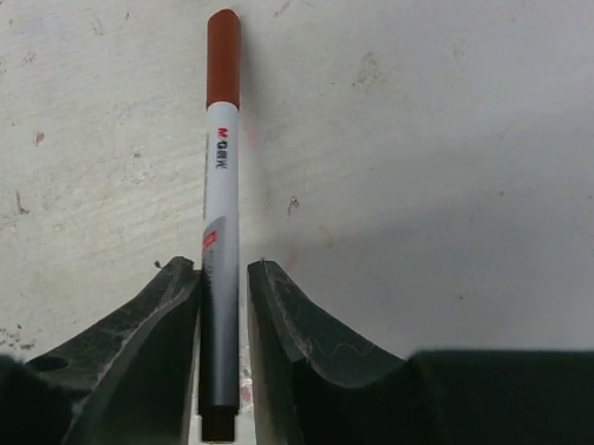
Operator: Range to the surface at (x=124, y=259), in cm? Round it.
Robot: Depth: 20cm.
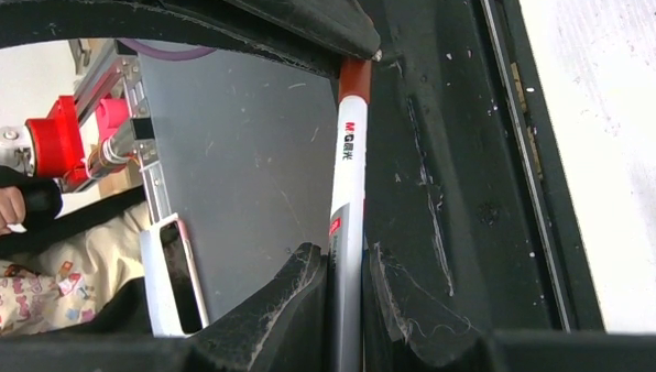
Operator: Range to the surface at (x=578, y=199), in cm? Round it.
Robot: Depth: 24cm.
